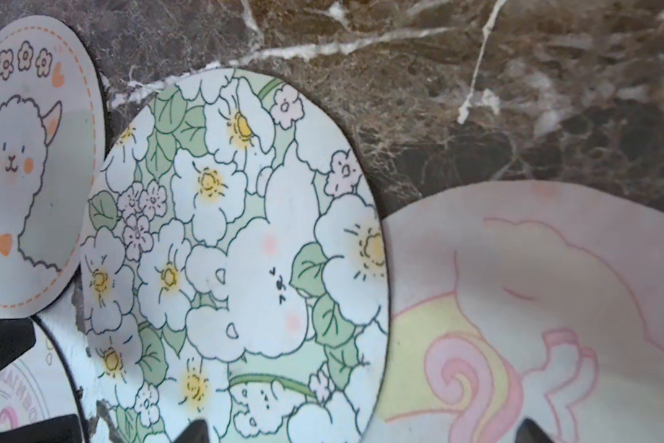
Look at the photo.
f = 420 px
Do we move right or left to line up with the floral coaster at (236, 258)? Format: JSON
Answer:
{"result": "left"}
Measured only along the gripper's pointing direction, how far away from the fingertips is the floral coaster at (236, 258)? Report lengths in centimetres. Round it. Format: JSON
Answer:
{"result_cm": 8}
